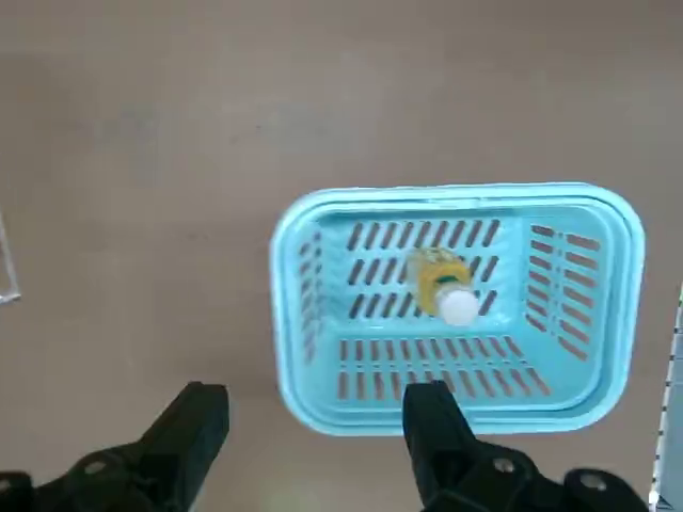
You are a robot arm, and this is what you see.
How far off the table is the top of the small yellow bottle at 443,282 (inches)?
6.4 inches
